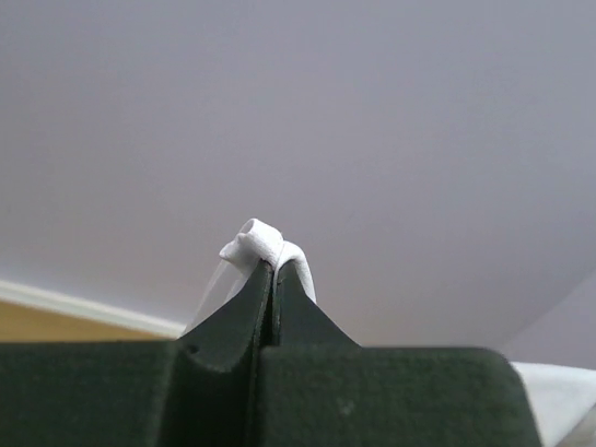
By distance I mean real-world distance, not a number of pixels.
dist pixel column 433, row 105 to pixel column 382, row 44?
4.5 in
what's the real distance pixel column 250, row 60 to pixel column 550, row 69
15.5 in
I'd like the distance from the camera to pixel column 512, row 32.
20.4 in
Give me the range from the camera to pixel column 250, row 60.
19.4 in
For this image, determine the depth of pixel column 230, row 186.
23.3 in
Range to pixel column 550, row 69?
21.9 in
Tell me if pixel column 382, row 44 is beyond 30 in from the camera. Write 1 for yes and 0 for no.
0
